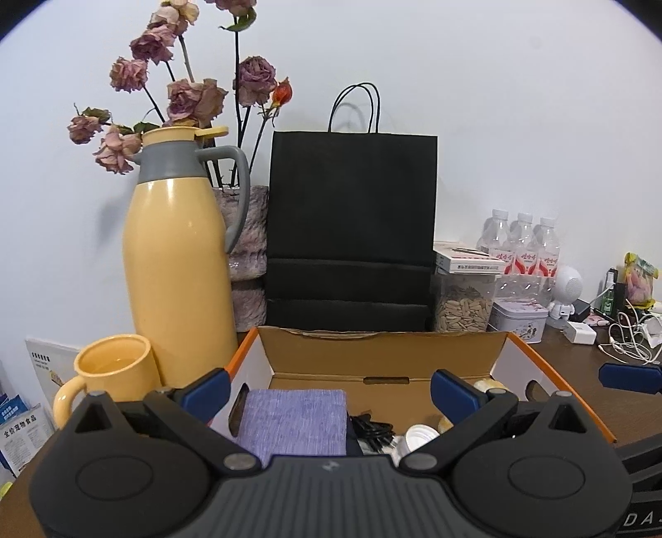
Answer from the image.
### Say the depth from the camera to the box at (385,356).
368 mm

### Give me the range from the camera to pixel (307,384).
369 mm

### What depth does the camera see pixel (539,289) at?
532 mm

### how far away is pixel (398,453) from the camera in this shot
244 mm

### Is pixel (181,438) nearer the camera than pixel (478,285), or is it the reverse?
pixel (181,438)

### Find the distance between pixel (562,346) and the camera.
459 mm

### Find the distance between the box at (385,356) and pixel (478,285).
210 mm

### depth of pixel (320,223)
452 mm

